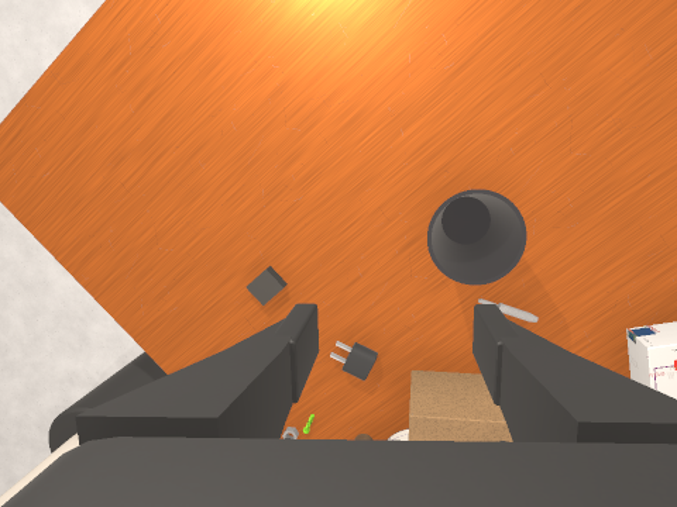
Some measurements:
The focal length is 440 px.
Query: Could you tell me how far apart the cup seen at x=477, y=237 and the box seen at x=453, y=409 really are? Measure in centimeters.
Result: 14.1 cm
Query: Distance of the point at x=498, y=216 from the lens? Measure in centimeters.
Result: 33.3 cm
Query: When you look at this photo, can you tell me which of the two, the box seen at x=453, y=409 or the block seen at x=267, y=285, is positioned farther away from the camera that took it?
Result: The block
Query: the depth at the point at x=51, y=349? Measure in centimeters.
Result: 137.7 cm
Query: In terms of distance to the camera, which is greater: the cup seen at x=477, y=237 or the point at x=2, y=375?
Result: The point at x=2, y=375
